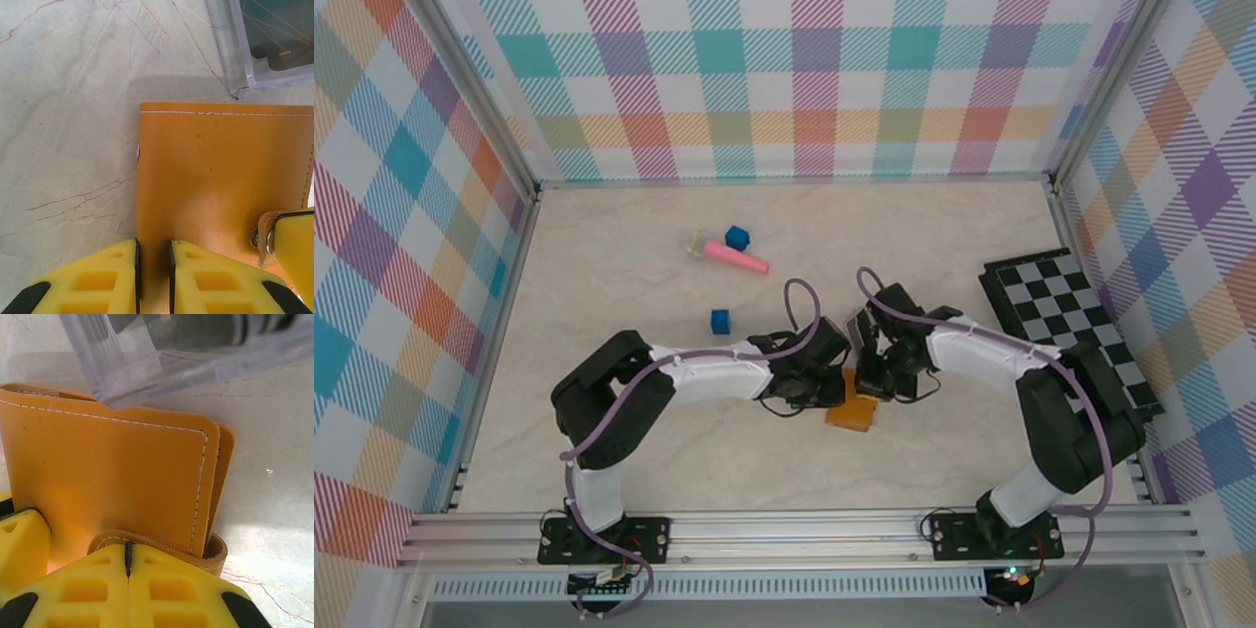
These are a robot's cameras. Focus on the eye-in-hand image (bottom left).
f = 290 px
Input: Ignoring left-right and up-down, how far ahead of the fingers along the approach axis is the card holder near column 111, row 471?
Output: Around 0.009 m.
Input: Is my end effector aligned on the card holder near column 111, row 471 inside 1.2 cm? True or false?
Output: False.
